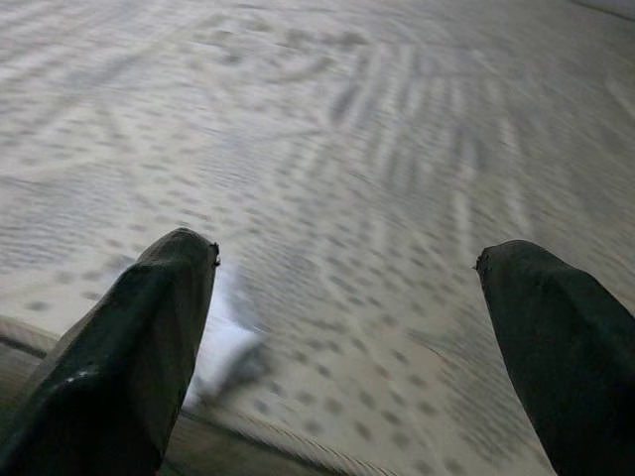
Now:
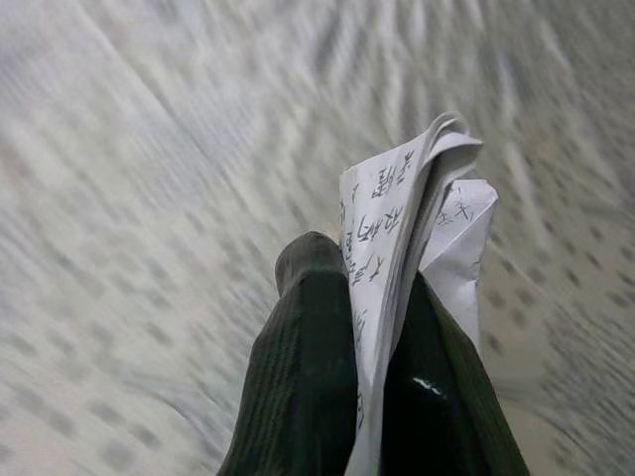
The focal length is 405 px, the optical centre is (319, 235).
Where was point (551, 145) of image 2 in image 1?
[489, 201]
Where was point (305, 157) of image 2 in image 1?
[317, 173]
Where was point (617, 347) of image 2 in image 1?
hidden
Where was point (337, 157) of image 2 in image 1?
[339, 177]
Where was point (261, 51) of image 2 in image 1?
[298, 99]
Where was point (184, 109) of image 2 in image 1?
[240, 126]
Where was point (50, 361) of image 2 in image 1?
hidden
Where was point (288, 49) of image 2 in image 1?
[317, 102]
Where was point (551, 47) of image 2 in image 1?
[507, 139]
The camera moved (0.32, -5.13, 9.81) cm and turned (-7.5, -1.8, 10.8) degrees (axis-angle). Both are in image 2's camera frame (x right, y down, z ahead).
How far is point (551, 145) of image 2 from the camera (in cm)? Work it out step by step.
Same point in image 1: (489, 201)
Lens distortion: small
With the camera's turn undone = (489, 201) rotated by (7.5, 1.8, -10.8) degrees = (494, 112)
Parallax in x = 494 - 551 = -57 px
Pixels from centre = 494 - 319 = 175 px
Depth = (focal length × move right - pixels from centre × move ahead) / parallax = (405 × 0.32 - 175 × 9.81) / (-57) = (129.6 - 1716.75) / (-57) = -1587.15 / (-57) = 27.8 cm
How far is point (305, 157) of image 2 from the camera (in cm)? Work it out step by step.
Same point in image 1: (317, 173)
Lens distortion: small
With the camera's turn undone = (317, 173) rotated by (7.5, 1.8, -10.8) degrees = (313, 118)
Parallax in y = 118 - 157 = -39 px
Pixels from centre = 118 - 235 = -117 px
Depth = (focal length × move down - pixels from centre × move ahead) / parallax = (405 × (-5.13) - (-117) × 9.81) / (-39) = (-2077.65 - (-1147.77)) / (-39) = -929.88 / (-39) = 23.8 cm
